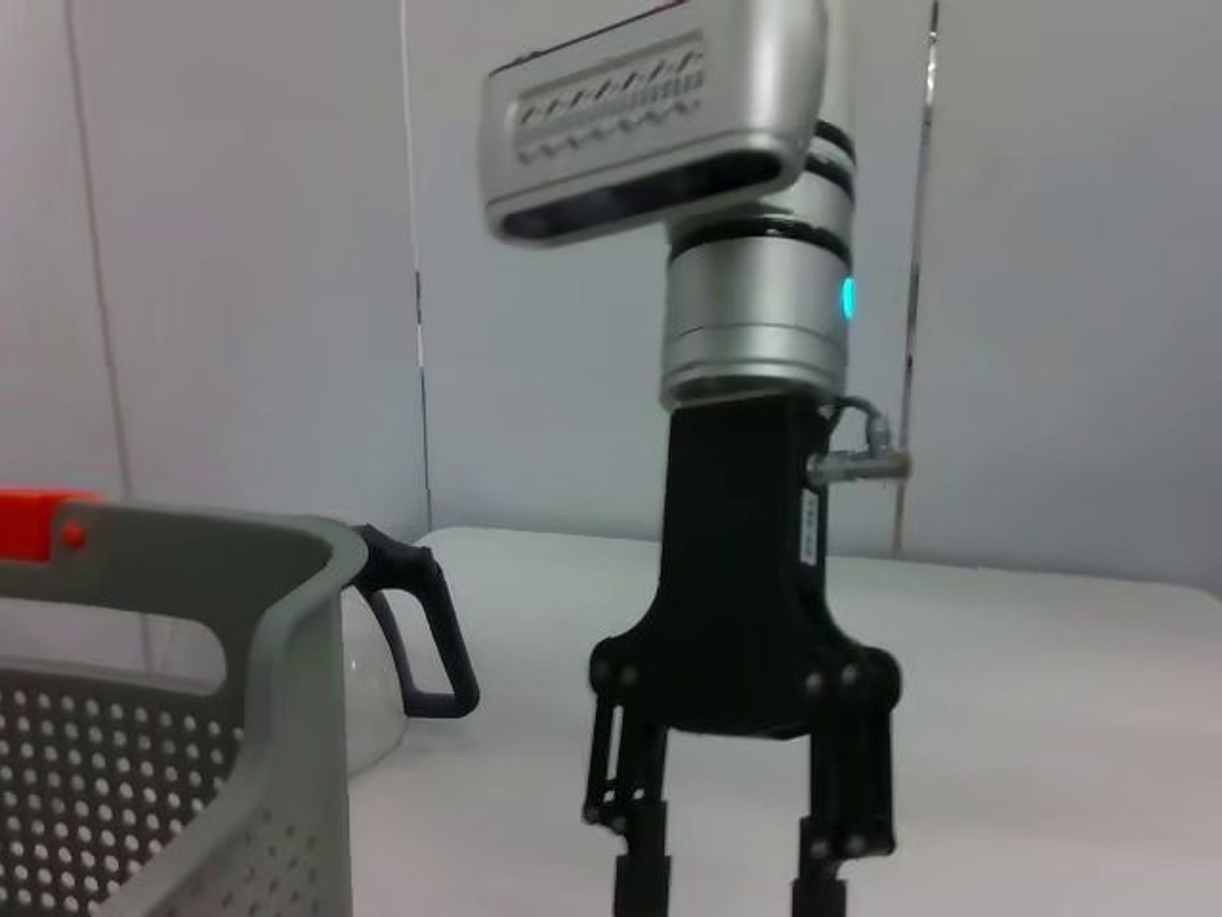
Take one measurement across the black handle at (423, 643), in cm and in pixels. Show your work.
Actual span ≈ 10.7 cm
Edges: (377, 529), (454, 716)
Apparent span = √((454 - 377)² + (716 - 529)²) = 202 px
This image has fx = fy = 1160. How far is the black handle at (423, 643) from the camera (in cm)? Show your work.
Depth = focal length × actual span / apparent span = 1160 × 10.7 / 202 = 61.4 cm
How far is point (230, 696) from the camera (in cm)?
38.7
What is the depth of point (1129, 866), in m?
0.50
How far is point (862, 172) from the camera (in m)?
0.83
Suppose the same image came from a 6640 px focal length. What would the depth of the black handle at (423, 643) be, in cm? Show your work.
Depth = focal length × actual span / apparent span = 6640 × 10.7 / 202 = 351.7 cm
